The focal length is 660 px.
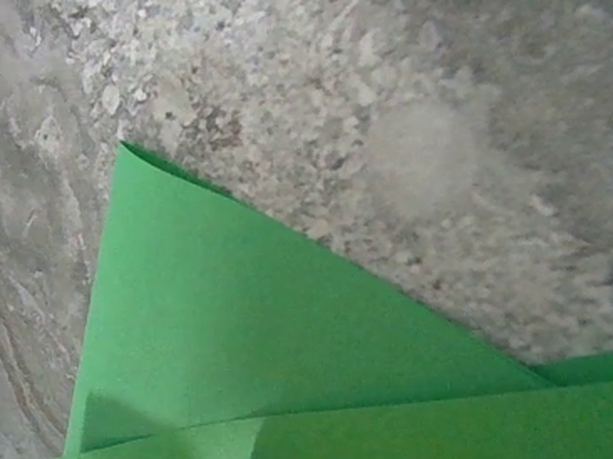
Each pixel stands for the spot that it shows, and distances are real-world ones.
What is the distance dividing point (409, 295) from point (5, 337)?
0.09 metres

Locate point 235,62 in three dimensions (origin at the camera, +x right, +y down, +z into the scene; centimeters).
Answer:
(-0.9, -2.0, 7.9)

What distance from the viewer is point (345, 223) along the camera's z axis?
0.245ft

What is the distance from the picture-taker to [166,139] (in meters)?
0.09

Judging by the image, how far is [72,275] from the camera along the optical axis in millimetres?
106

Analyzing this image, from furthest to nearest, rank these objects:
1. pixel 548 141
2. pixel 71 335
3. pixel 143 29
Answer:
pixel 71 335 > pixel 143 29 > pixel 548 141

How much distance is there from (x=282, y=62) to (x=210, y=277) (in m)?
0.03

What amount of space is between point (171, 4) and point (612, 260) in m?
0.06

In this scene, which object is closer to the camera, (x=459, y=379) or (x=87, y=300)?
(x=459, y=379)

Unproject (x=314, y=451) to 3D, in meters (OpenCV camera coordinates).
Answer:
(0.001, 0.028, 0.081)

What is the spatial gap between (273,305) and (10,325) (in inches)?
2.60

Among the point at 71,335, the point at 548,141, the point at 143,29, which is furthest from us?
the point at 71,335

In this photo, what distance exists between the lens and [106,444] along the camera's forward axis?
10.7 cm

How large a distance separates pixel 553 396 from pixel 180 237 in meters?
0.05

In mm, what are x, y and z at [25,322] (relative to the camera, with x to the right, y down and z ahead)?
(-53, 17, 117)

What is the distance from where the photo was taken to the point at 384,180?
0.233 feet

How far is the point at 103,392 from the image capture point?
0.10 metres

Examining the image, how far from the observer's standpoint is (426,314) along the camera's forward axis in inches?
2.77

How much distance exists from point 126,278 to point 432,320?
1.90 inches

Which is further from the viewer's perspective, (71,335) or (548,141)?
(71,335)

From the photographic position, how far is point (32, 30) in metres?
0.10

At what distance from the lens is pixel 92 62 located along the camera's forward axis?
9.4cm

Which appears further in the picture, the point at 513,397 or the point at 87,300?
the point at 87,300
